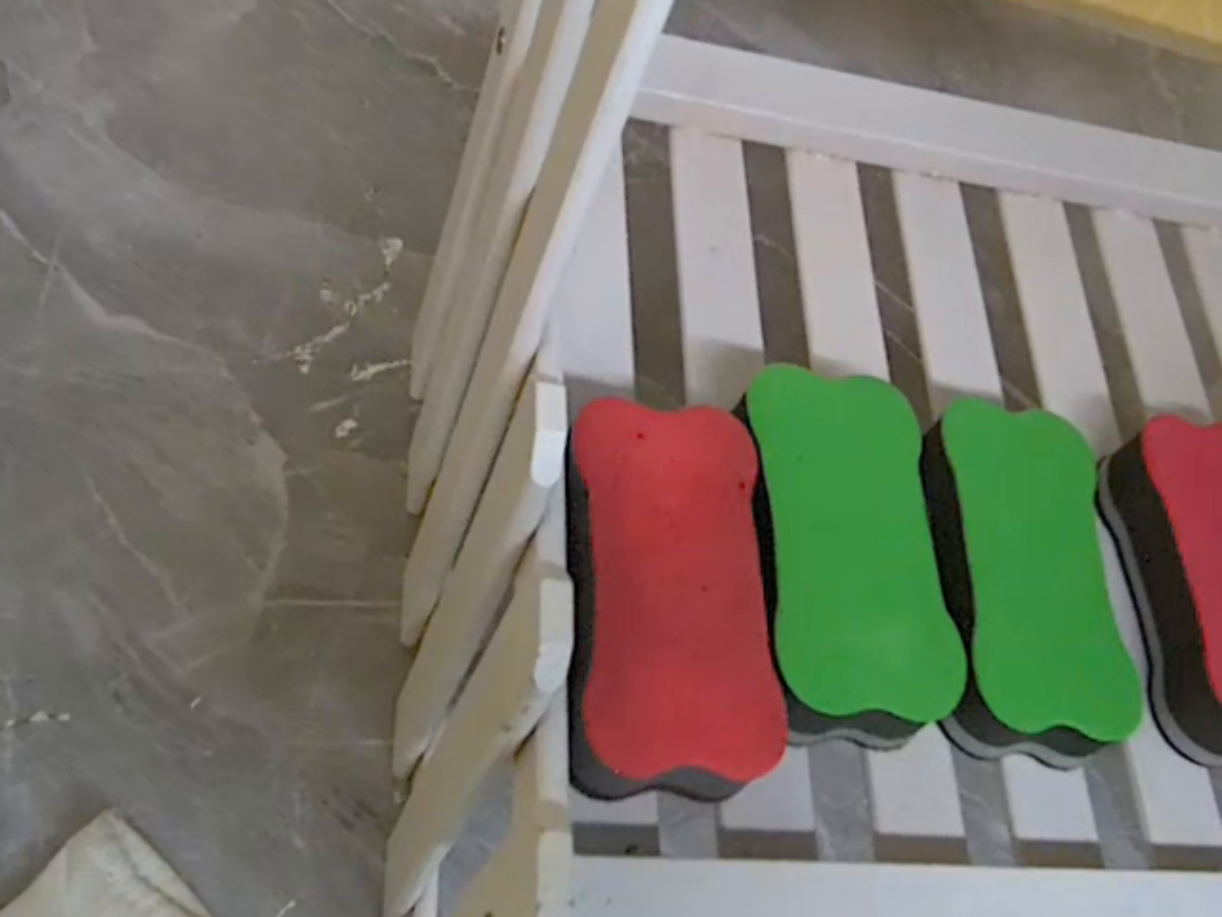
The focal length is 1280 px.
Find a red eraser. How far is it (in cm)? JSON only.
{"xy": [684, 719], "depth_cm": 22.1}
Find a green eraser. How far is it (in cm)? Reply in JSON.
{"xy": [875, 663], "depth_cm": 23.7}
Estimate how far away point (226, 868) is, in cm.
33.0
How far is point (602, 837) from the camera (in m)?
0.223
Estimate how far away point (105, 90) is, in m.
0.435
